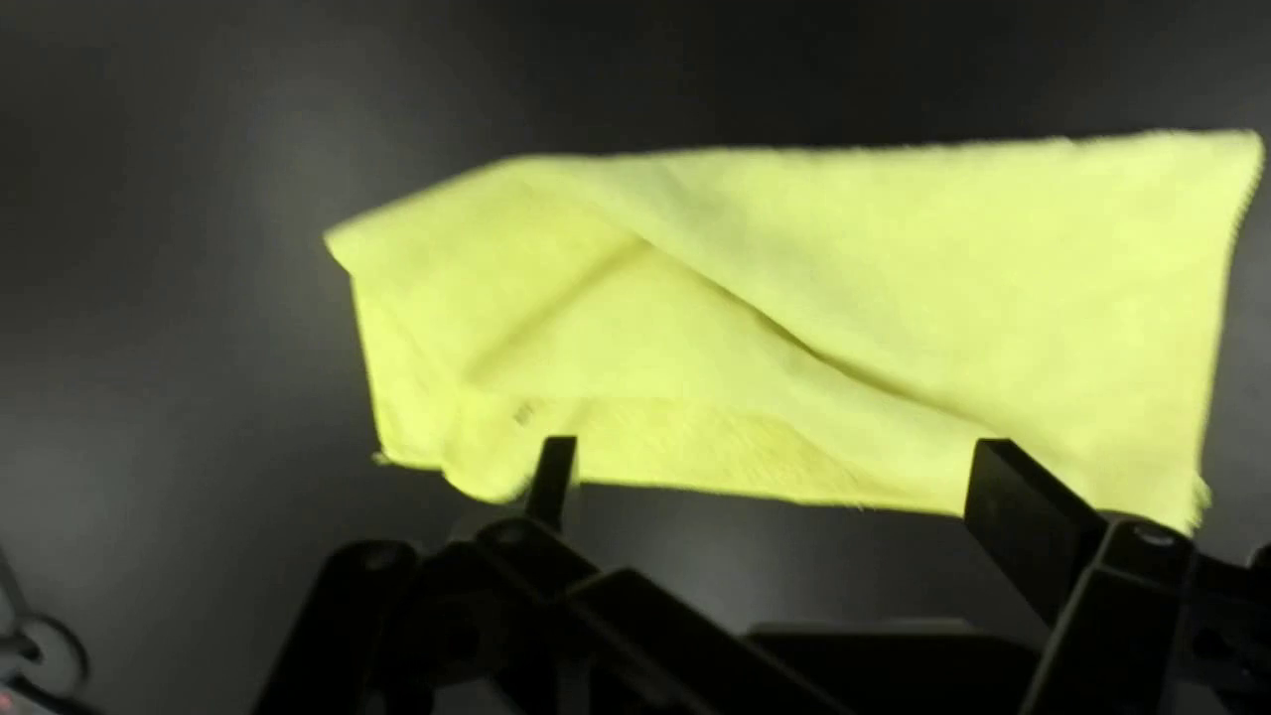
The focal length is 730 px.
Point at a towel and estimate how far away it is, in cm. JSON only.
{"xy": [893, 268], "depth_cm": 29.5}
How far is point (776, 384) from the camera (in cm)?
30.8
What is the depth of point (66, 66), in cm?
36.9
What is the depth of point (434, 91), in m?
0.327
